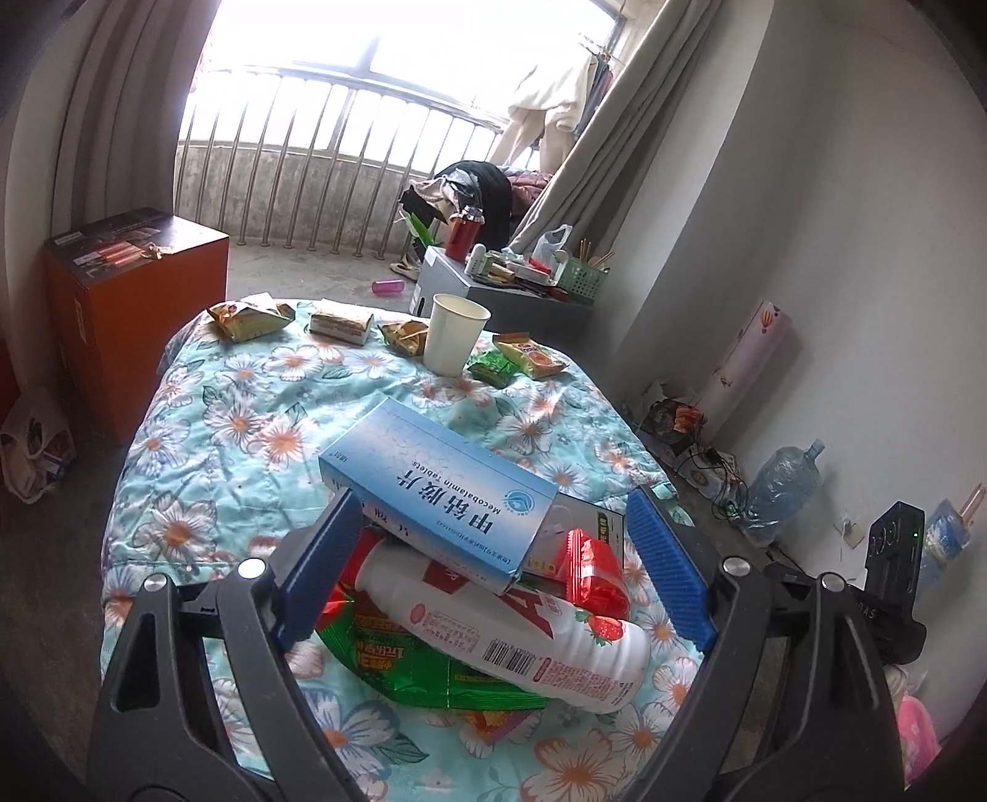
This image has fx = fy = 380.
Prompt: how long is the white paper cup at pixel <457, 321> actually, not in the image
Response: Measured along its longest side, the white paper cup at pixel <457, 321> is about 0.103 metres.

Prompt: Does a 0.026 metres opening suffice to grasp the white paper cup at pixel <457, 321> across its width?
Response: no

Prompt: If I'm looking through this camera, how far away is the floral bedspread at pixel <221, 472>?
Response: In this image, the depth of the floral bedspread at pixel <221, 472> is roughly 0.233 metres.

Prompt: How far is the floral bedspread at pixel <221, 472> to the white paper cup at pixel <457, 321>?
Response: Straight-line distance, the floral bedspread at pixel <221, 472> to the white paper cup at pixel <457, 321>: 0.289 metres.

